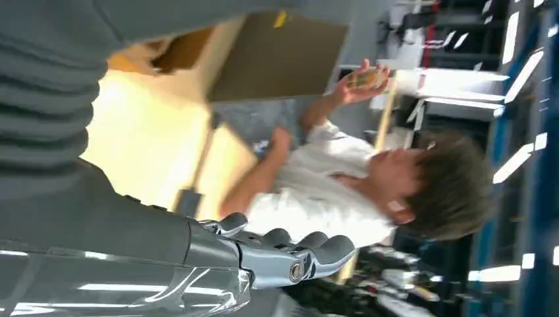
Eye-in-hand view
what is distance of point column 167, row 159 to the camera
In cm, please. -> I'd estimate 45.4 cm.
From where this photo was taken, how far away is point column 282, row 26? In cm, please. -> 45.2 cm.
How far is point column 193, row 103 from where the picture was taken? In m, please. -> Around 0.483 m.
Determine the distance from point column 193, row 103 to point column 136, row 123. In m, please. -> My estimate is 0.113 m.
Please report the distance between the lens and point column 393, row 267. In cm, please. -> Its depth is about 367.0 cm.
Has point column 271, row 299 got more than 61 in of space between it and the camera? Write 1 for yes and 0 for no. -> 1
